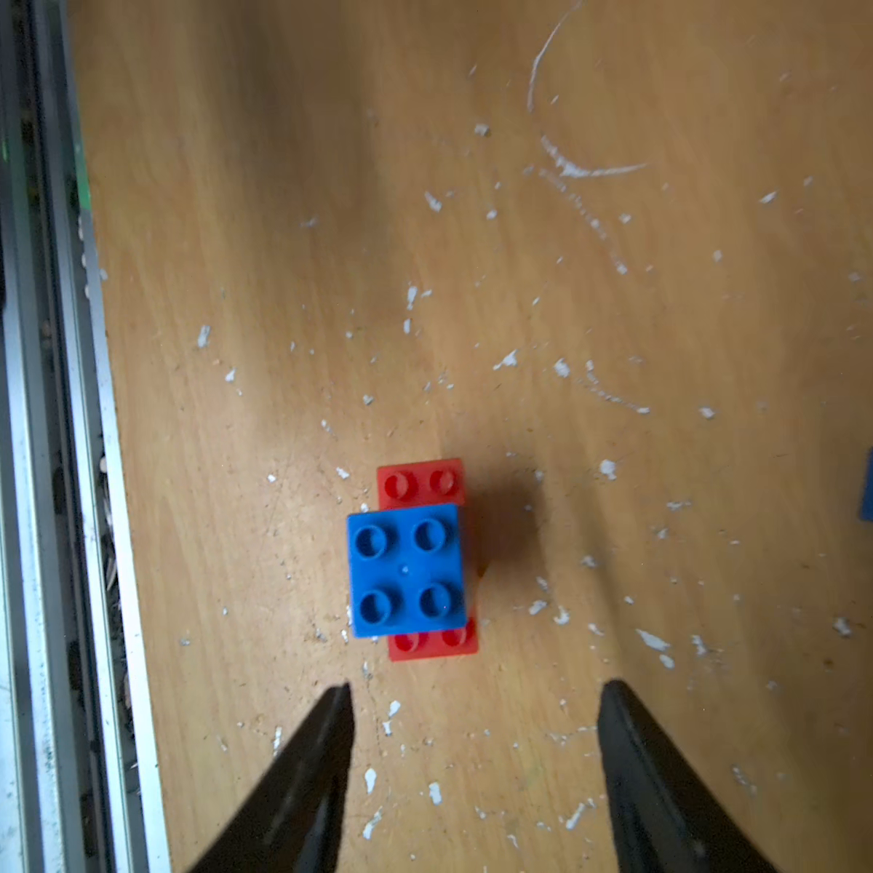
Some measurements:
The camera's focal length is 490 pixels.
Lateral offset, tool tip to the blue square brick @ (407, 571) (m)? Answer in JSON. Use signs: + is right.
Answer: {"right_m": -0.016}
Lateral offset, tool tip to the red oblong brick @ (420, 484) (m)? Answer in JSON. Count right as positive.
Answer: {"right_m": -0.016}
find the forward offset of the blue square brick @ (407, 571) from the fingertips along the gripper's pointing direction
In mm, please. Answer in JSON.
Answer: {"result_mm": 40}
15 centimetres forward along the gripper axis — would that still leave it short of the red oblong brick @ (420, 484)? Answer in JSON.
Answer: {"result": false}
